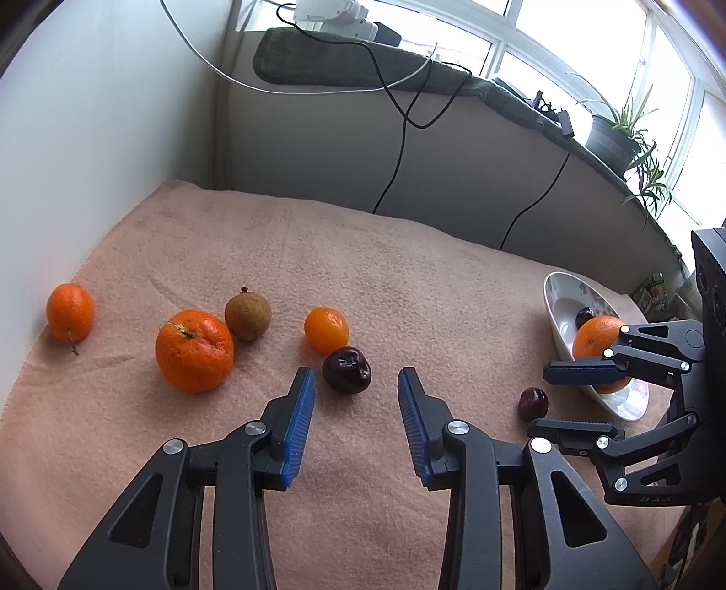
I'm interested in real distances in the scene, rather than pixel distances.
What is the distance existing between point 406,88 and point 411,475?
1.337 feet

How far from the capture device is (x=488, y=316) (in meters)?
0.22

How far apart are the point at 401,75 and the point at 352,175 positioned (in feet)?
0.55

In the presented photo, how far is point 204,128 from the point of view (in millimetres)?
292

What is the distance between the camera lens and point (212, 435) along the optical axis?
107mm

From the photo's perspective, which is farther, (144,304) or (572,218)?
(572,218)

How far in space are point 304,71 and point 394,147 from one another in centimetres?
16.6

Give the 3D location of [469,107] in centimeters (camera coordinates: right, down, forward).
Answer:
(15.0, -26.4, 31.1)

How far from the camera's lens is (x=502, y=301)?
9.39 inches

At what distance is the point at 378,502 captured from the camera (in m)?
0.10

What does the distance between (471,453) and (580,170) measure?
552mm

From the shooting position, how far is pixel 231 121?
12.51 inches

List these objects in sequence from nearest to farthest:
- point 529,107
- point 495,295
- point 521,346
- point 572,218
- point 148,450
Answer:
point 148,450 < point 521,346 < point 495,295 < point 529,107 < point 572,218

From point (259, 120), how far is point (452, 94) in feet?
0.88

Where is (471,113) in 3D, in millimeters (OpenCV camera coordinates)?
(155, -258, 317)

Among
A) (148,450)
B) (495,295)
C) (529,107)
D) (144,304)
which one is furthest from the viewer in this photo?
(529,107)

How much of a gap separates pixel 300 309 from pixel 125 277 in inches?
5.36

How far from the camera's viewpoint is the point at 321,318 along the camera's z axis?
151mm

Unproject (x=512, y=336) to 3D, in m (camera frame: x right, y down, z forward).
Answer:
(0.124, 0.034, 0.208)

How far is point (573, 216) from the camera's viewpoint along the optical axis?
0.43 meters

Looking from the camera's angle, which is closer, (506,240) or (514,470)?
(514,470)

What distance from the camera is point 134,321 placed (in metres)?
0.13

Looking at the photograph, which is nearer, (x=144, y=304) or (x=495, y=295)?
(x=144, y=304)
